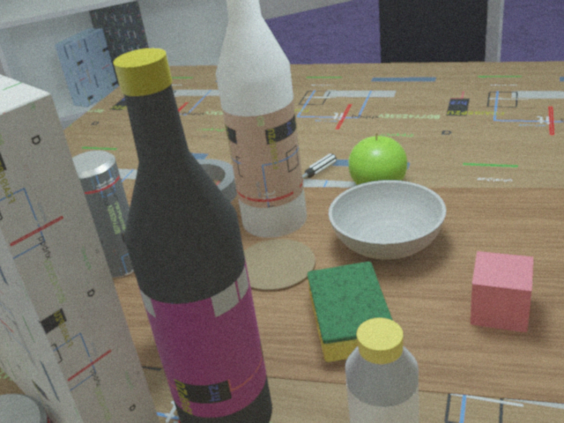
the can at (106,206) z distance from camera:
63.8 centimetres.
nearest pick (the bowl at (387,218), the bottle at (382,376)):
The bottle.
nearer item, the point at (529,359) vs the point at (398,82):
The point at (529,359).
range the bowl at (387,218) to the point at (398,82):
41.2 centimetres.
estimated depth of the point at (69,172):
37.1 centimetres.
camera depth of the point at (497,268):
56.0 centimetres.
the point at (234,200) distance to camera:
79.8 centimetres.
